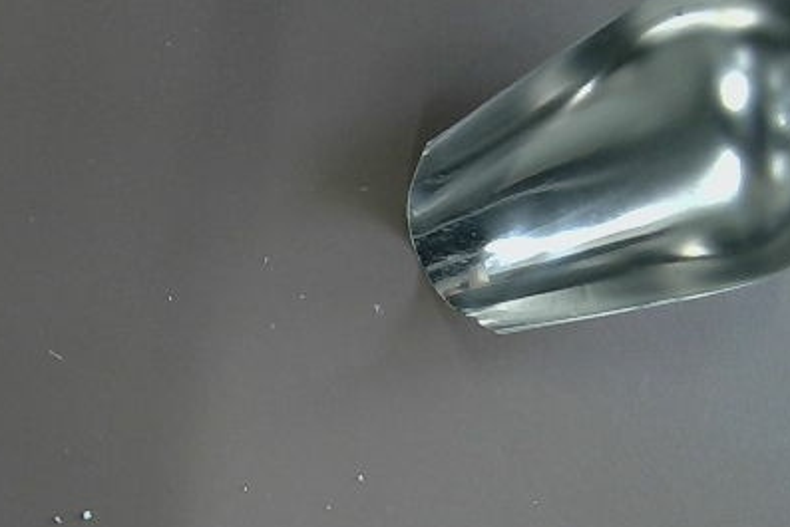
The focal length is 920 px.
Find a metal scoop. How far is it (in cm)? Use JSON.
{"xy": [685, 152], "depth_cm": 30.6}
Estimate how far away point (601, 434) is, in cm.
34.1
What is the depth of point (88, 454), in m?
0.343
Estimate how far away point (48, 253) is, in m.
0.337
